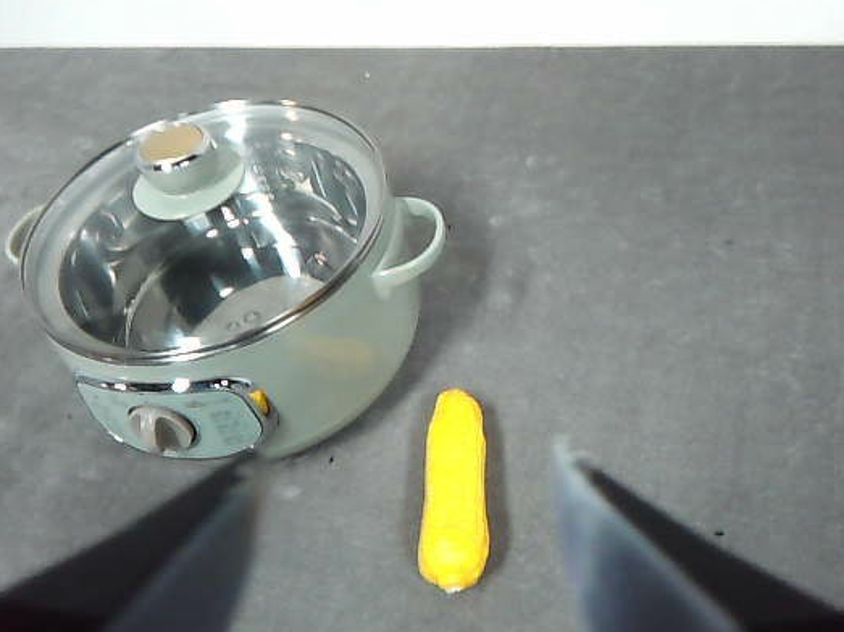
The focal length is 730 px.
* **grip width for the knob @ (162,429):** 37 mm
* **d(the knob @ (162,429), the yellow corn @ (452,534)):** 179 mm
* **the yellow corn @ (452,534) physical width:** 36 mm
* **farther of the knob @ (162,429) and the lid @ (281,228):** the lid
